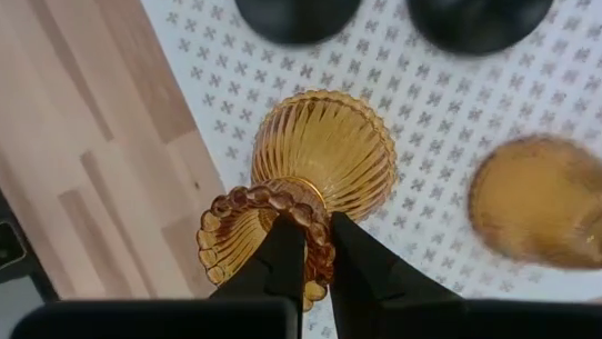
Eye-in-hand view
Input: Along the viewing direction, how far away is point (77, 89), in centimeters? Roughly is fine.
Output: Its depth is about 34 cm.
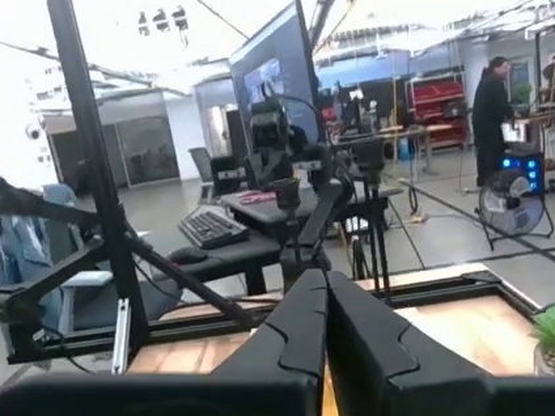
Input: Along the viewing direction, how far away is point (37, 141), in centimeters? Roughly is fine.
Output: Its depth is about 448 cm.
